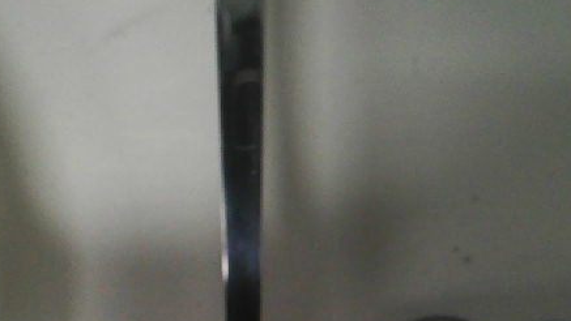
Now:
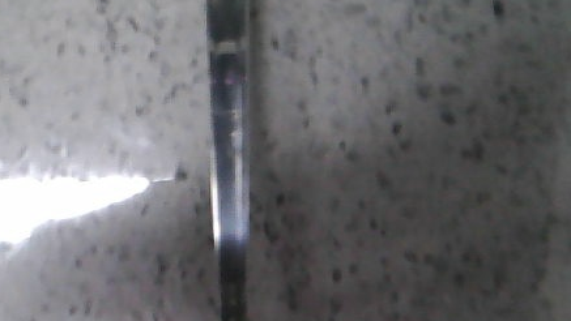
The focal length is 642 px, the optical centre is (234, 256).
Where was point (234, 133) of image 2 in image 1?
moved
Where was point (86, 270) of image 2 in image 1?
out of view
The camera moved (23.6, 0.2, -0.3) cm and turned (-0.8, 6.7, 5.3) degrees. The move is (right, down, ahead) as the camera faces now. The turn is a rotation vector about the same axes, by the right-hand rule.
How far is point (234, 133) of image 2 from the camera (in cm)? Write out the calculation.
Match in image 1: it moved, so can't triangulate
Depth by eye: about 12.5 cm
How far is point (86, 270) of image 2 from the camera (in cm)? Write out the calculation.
Match in image 1: out of view, so can't triangulate
Depth by eye: about 13.7 cm
